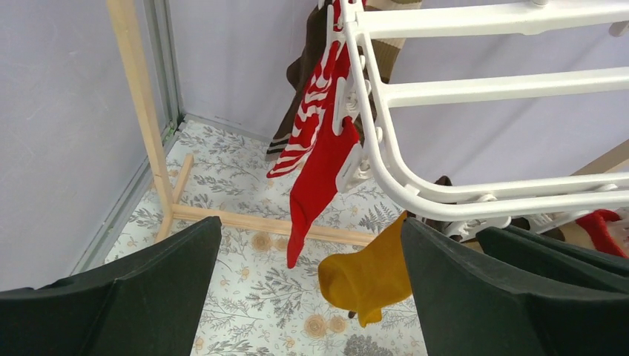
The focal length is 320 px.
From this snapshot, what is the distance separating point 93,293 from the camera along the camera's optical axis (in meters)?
0.064

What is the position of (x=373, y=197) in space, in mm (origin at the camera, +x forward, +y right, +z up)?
(743, 134, -38)

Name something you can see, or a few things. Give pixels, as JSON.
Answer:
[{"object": "red sock", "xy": [319, 170]}, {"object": "mustard sock", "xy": [367, 279]}, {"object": "red-and-white striped sock", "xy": [311, 111]}]

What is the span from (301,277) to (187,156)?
34.8 cm

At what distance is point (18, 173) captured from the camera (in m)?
0.375

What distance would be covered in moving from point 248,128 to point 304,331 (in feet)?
1.505

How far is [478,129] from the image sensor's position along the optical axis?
644 millimetres

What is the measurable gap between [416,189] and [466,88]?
0.277ft

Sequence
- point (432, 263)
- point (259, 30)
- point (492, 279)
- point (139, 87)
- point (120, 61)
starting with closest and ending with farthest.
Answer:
point (492, 279), point (432, 263), point (139, 87), point (120, 61), point (259, 30)

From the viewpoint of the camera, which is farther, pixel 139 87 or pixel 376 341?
pixel 376 341

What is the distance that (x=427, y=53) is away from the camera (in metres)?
0.539

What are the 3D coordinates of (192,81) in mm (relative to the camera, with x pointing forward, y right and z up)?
(677, -263, 214)

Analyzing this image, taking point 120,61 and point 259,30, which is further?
point 259,30

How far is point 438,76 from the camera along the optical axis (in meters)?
0.569

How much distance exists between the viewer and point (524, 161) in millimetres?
693

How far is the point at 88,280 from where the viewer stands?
73mm

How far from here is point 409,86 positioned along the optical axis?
21.7 cm

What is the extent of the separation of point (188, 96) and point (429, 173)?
1.938 feet
